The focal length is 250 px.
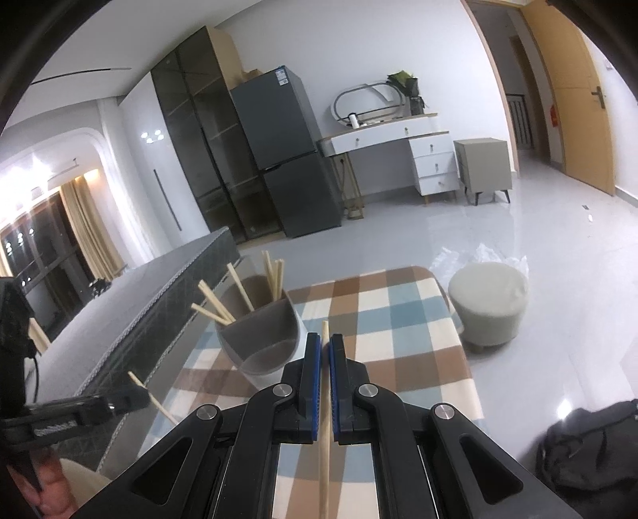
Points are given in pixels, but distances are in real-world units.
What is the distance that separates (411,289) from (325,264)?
1.042 metres

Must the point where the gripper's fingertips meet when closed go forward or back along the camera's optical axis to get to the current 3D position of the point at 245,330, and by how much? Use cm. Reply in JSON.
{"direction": "forward", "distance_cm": 18.2}

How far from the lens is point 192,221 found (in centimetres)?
224.2

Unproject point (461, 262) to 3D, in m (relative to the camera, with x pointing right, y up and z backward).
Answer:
(0.629, 0.066, -1.016)

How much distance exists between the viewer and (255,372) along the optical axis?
28.1 centimetres

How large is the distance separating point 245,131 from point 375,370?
1.895 meters

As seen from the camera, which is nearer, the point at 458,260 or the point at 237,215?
the point at 458,260

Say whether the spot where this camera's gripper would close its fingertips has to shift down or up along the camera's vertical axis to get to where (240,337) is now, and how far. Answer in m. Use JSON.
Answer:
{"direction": "down", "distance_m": 0.045}

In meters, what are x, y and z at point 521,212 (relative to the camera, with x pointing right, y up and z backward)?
(1.337, 0.442, -1.237)

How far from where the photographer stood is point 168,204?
2.165 metres

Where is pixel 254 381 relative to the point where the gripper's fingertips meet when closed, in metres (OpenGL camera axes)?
(-0.091, -0.095, -0.152)

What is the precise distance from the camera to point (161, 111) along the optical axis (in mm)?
1600

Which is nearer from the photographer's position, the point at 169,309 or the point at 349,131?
the point at 169,309

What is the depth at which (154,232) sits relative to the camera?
7.377 ft

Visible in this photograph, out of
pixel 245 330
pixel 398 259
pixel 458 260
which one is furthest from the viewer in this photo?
pixel 398 259

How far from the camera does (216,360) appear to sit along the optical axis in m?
0.477

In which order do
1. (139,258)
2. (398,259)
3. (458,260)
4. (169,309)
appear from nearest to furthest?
1. (169,309)
2. (458,260)
3. (398,259)
4. (139,258)

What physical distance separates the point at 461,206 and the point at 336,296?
1567 mm

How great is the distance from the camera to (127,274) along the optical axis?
4.962ft

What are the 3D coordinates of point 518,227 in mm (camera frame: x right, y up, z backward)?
(1155, 296, -1119)

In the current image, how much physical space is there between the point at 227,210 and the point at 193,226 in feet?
1.623

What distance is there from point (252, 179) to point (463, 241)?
1.696m

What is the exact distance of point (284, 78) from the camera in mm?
1346

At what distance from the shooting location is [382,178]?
217.3 cm

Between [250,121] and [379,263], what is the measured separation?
1422 millimetres

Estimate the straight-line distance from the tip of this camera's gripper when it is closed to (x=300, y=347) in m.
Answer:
0.167

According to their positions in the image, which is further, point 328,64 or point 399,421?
point 328,64
